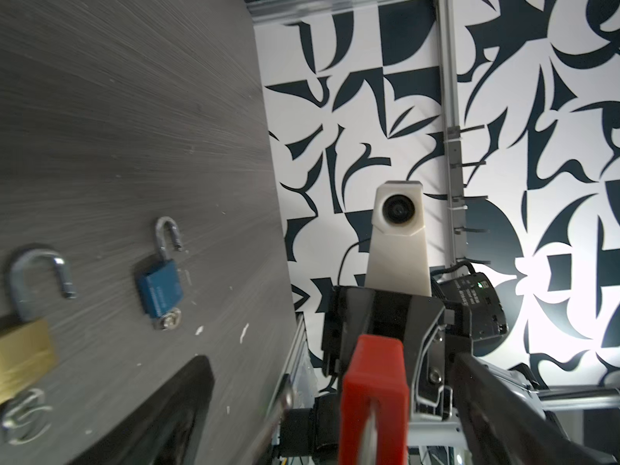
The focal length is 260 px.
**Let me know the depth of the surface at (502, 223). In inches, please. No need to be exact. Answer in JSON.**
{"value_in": 25}

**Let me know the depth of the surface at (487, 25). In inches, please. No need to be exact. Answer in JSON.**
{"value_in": 22}

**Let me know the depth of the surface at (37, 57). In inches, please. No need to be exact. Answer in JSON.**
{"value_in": 7}

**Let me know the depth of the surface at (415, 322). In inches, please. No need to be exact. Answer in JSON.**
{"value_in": 6}

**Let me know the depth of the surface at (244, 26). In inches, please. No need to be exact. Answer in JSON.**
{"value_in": 21}

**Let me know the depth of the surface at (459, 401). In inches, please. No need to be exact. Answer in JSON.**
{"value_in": 4}

